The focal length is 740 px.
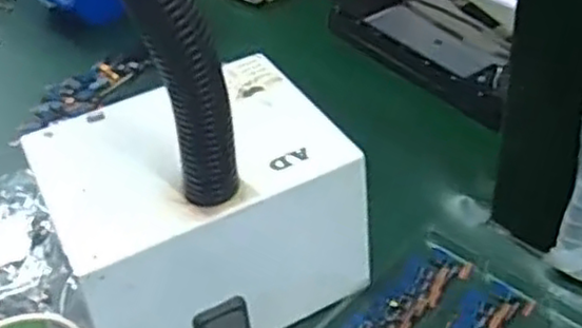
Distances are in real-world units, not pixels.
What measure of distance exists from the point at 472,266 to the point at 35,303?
270mm

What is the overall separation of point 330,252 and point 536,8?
0.551 feet

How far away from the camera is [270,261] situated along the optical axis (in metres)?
0.39

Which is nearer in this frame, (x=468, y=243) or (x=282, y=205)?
(x=282, y=205)

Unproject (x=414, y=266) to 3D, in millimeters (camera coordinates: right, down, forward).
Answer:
(75, 62, 450)

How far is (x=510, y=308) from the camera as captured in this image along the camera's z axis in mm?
424

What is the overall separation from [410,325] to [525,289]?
72 mm

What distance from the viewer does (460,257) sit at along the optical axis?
0.45 m

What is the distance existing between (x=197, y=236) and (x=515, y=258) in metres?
0.20

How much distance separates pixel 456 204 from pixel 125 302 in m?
0.23

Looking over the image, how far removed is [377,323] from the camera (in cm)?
42.3

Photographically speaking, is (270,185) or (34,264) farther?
(34,264)

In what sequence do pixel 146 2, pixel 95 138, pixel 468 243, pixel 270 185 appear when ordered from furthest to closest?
pixel 468 243 → pixel 95 138 → pixel 270 185 → pixel 146 2

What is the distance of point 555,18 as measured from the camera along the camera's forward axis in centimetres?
35.4

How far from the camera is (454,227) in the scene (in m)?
0.47

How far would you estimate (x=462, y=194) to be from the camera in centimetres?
49.2

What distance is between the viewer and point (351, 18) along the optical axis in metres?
0.68

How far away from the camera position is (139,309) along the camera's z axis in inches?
14.47

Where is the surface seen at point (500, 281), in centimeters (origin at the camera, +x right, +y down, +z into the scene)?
(12.4, 6.9, 44.0)

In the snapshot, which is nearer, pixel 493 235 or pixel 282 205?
pixel 282 205

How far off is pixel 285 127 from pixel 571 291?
0.19 m

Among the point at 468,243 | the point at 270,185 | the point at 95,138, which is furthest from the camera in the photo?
the point at 468,243

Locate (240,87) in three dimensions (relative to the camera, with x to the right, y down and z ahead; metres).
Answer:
(-0.030, -0.046, 0.440)
